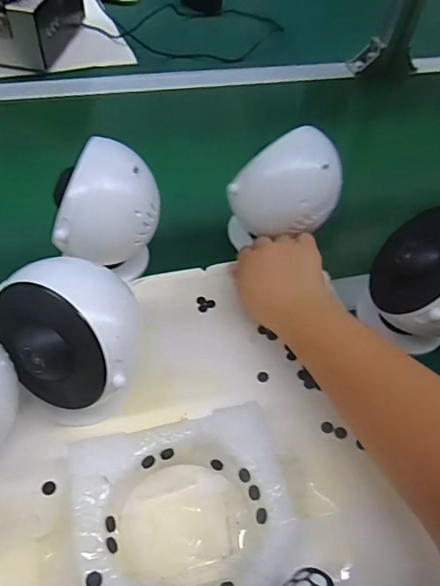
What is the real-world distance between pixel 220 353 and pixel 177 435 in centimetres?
11.6

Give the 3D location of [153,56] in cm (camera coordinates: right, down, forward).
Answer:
(-11.0, -35.9, 77.3)

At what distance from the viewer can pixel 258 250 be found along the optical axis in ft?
1.44

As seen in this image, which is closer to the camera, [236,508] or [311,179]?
[236,508]

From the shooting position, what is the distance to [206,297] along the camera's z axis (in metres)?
0.45

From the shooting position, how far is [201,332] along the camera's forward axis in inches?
16.97

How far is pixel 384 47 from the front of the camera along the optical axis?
79.9 centimetres

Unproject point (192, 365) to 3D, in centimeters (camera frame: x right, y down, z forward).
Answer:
(-2.6, 7.2, 40.6)

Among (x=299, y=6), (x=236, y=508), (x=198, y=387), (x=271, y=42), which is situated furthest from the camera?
(x=299, y=6)

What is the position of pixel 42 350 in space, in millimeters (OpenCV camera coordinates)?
(-119, 41, 291)

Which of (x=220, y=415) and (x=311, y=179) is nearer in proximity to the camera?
(x=220, y=415)

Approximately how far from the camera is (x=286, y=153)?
428 millimetres

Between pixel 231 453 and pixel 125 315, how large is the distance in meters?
0.12

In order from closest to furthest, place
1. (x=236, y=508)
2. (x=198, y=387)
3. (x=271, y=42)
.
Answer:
(x=236, y=508) → (x=198, y=387) → (x=271, y=42)

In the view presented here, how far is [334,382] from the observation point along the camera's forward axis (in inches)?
13.45

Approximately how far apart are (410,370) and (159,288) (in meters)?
0.24

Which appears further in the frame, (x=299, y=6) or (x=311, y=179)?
(x=299, y=6)

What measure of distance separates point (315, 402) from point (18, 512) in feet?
0.83

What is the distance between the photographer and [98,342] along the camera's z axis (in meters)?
0.28

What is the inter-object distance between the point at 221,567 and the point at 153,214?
0.29m

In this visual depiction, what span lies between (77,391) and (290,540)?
0.17 meters

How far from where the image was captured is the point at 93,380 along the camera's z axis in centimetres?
29.5

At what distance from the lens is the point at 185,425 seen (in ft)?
1.06
